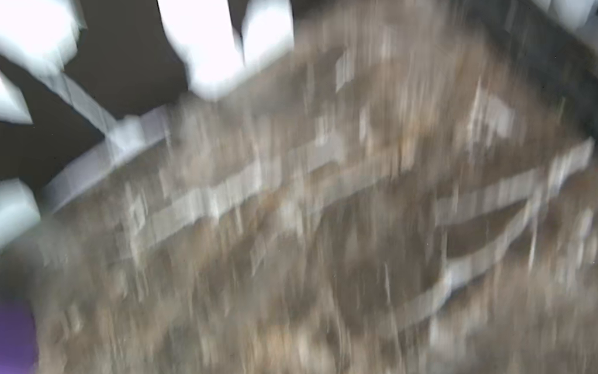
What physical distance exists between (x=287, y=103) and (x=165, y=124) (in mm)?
157

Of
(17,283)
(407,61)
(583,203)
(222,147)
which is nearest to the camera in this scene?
(583,203)

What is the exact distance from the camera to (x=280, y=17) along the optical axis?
45.2 cm

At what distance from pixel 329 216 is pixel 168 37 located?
10.25 inches

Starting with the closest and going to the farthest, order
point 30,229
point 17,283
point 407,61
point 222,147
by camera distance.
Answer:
point 407,61
point 222,147
point 17,283
point 30,229

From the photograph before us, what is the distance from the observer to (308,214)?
1.078ft

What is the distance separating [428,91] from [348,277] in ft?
0.534

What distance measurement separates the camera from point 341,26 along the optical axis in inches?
16.50

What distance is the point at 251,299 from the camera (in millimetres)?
317

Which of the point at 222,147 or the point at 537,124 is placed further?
the point at 222,147

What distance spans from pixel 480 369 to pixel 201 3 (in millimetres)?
399

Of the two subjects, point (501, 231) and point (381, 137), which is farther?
point (381, 137)

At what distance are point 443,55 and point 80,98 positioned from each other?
379mm

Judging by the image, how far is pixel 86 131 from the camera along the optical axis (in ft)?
1.614

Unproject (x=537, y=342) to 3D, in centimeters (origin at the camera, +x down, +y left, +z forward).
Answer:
(8.6, -14.1, 20.9)

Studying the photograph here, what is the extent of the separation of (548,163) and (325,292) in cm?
18.1

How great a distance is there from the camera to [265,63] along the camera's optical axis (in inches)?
17.62

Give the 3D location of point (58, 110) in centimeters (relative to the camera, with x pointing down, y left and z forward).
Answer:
(-7.3, 25.2, 46.9)

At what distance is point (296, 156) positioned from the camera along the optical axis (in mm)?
364

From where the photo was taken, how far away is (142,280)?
380 mm

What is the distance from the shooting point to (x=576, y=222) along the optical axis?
0.228 metres

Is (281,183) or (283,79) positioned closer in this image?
(281,183)

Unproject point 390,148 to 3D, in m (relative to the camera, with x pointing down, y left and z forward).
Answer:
(-0.029, -0.077, 0.321)
